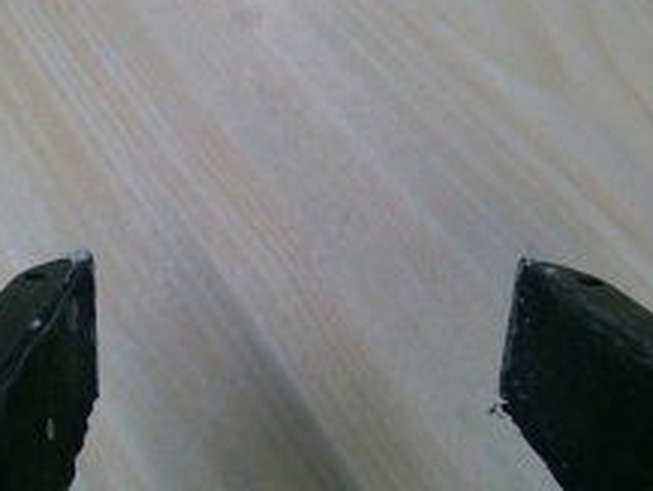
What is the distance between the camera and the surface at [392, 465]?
Approximately 14.2 cm
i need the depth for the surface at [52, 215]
Approximately 14.5 cm
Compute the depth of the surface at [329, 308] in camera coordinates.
Approximately 14.9 cm
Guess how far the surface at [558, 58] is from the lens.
Approximately 17.3 cm
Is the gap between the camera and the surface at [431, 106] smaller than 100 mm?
No
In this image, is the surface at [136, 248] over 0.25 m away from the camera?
No
